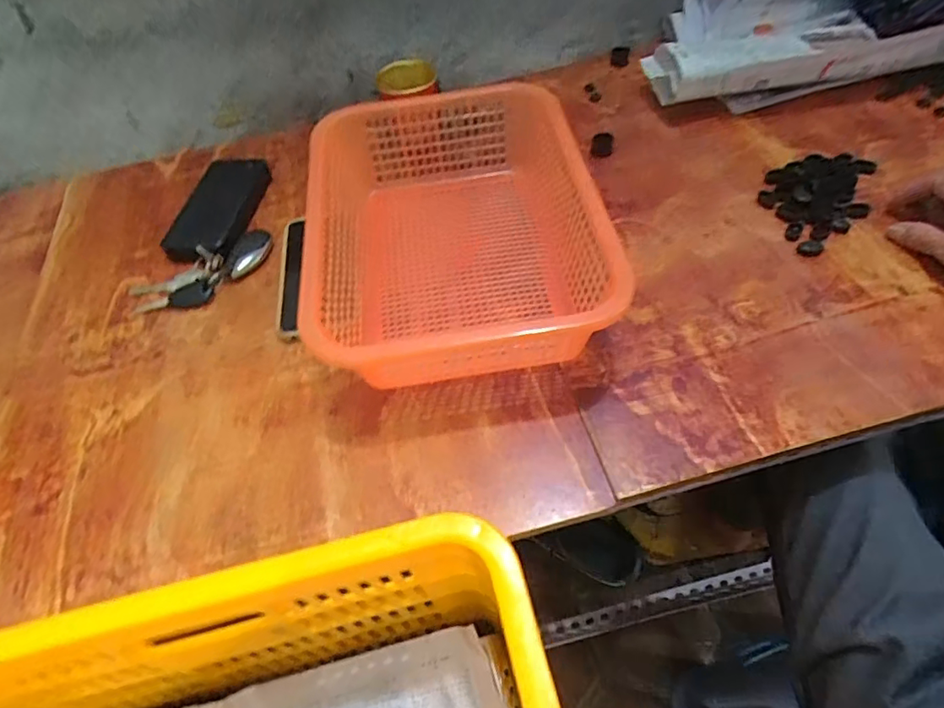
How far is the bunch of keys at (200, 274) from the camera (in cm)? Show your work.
Endpoints: (138, 314), (268, 230)
Actual size ≈ 16.1 cm
Apparent size = √((268 − 138)² + (314 − 230)²) = 155 px
Focal length ≈ 540 px
Depth = focal length × actual size ÷ apparent size = 540 × 16.1 ÷ 155 = 56.1 cm
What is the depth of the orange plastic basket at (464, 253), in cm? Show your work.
Endpoints: (300, 264), (631, 266)
Actual size ≈ 31.8 cm
Apparent size = √((631 − 300)² + (266 − 264)²) = 331 px
Depth = focal length × actual size ÷ apparent size = 540 × 31.8 ÷ 331 = 51.9 cm
